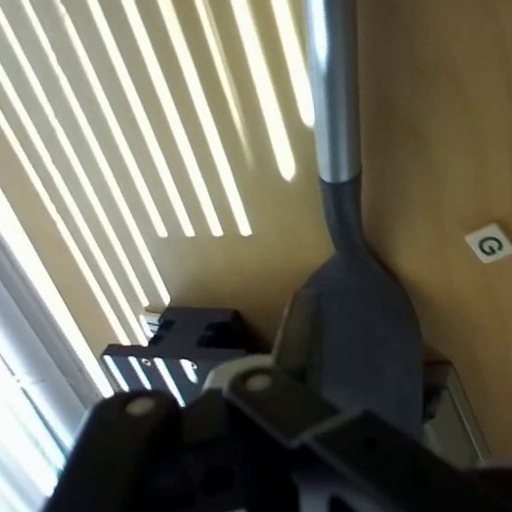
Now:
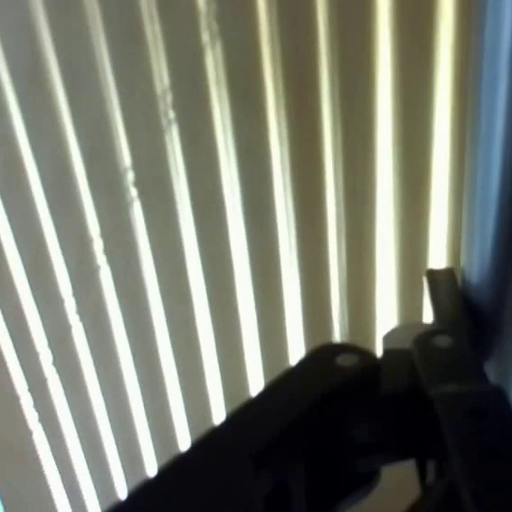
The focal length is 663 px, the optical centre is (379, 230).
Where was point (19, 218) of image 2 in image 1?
out of view
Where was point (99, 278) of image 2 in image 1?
[61, 85]
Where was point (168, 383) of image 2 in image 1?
[131, 170]
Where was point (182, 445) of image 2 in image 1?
[155, 223]
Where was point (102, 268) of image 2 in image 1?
[60, 76]
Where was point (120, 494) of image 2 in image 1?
[127, 268]
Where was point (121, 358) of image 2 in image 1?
[95, 153]
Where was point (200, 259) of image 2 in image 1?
[122, 60]
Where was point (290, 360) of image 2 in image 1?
[208, 141]
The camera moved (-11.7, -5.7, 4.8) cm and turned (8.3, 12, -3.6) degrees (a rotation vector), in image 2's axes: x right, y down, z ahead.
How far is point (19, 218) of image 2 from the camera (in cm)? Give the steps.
Same point in image 1: out of view, so can't triangulate
Estimated depth ≈ 25.0 cm
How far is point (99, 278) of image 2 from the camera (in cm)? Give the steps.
Same point in image 1: (61, 85)
Lens distortion: small
Without the rotation = (61, 85) rotated by (-8.3, -12, 3.6) degrees = (-112, 145)
Parallax in x = -112 − 99 = -211 px
Pixels from centre = -112 − 379 = -491 px
Depth = (focal length × move right − pixels from centre × move ahead) ÷ parallax = (663 × (-11.7) − (-491) × 4.8) ÷ (-211) = (-7757.1 − (-2356.8)) ÷ (-211) = -5400.3 ÷ (-211) = 25.6 cm
